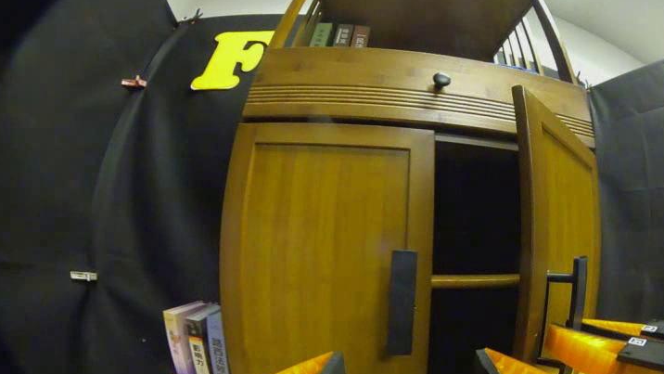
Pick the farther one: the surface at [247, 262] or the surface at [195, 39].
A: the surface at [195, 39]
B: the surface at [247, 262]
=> A: the surface at [195, 39]
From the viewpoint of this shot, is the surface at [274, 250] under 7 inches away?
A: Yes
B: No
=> B: No
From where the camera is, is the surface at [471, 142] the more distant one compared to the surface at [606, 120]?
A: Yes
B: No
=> B: No
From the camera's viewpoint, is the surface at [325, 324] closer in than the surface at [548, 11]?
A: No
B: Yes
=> B: Yes
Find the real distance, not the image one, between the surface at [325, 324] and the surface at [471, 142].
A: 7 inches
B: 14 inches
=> B: 14 inches
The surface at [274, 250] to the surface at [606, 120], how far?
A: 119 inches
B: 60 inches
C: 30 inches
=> B: 60 inches
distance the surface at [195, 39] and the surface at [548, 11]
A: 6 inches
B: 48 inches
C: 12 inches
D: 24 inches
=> B: 48 inches
